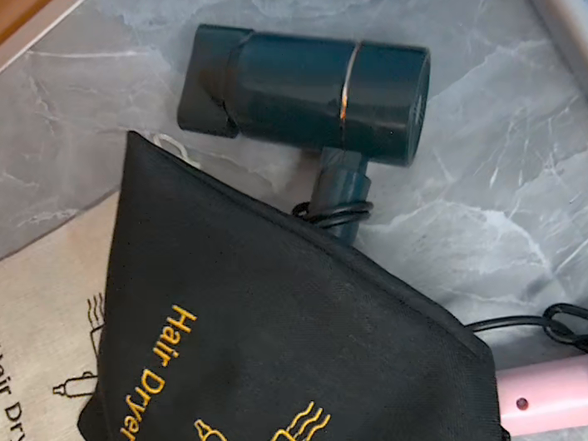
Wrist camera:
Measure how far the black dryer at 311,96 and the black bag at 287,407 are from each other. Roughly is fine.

approximately 16 cm

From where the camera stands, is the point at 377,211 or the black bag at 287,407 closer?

the black bag at 287,407

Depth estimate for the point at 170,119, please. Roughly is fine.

approximately 42 cm

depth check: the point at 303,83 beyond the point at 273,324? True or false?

true

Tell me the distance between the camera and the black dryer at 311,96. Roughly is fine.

approximately 33 cm

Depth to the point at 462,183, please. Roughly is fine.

approximately 36 cm

